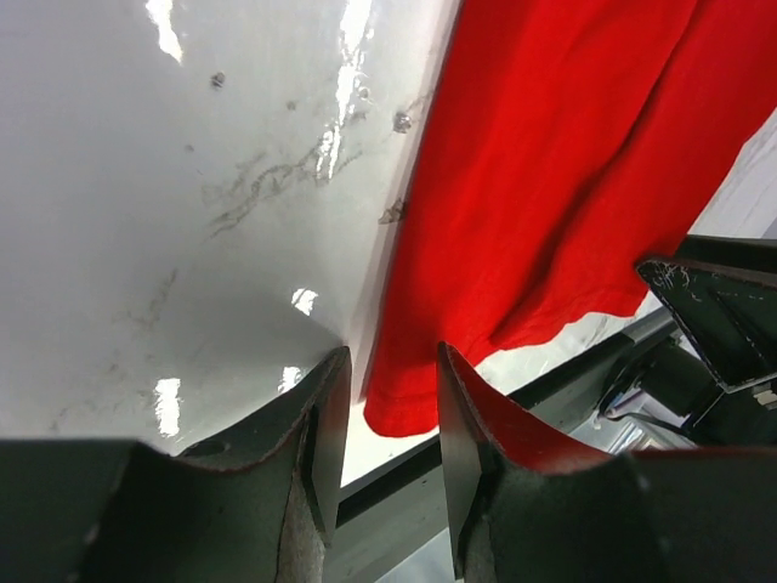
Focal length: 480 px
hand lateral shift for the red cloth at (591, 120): Right 7 cm
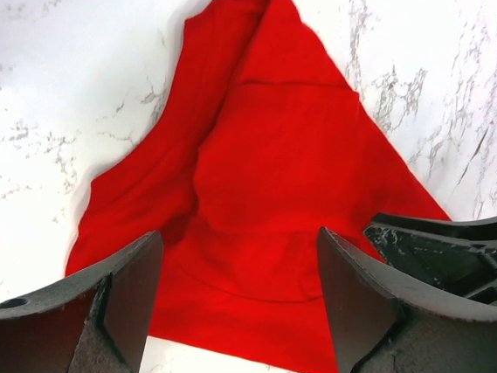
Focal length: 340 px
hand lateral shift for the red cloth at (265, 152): Right 2 cm
